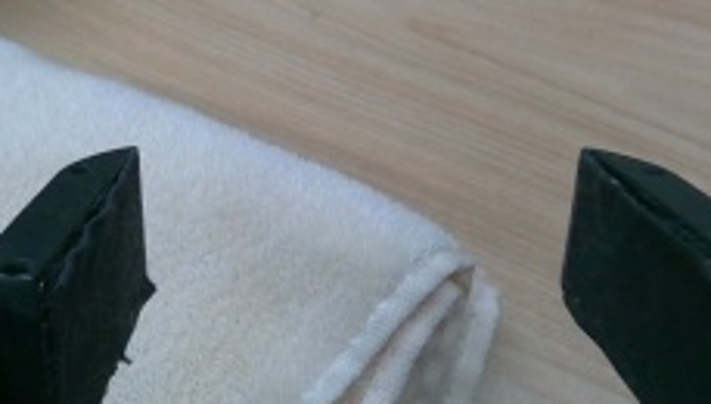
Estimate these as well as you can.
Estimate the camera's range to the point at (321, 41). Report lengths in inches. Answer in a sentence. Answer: In this image, the depth of the point at (321, 41) is roughly 9.5 inches.
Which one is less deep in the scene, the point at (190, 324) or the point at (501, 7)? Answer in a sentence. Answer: Comparing how far the point at (190, 324) and the point at (501, 7) are from the camera, the nearer is the point at (190, 324).
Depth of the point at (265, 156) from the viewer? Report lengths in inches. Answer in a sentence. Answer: The range from the camera to the point at (265, 156) is 6.0 inches.
